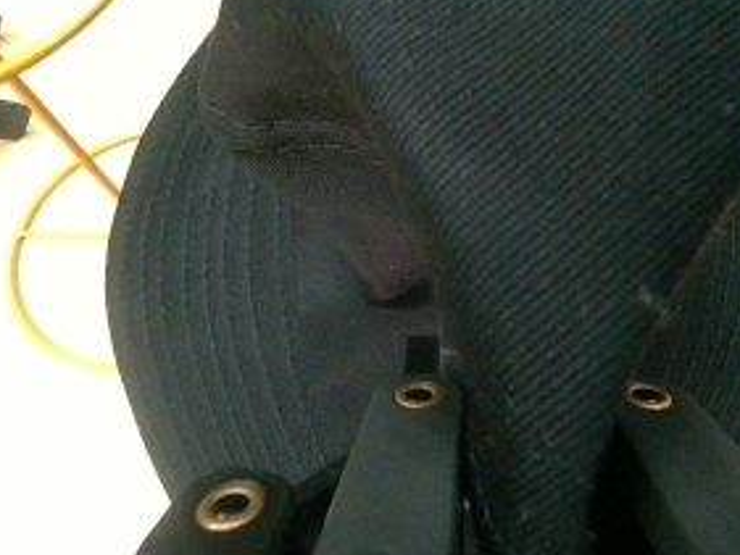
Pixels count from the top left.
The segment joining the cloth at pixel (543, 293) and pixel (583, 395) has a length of 13 millimetres.
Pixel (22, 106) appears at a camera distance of 385 millimetres.
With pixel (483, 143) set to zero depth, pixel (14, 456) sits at 236 millimetres.
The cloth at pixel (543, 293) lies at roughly 64 millimetres from the camera.
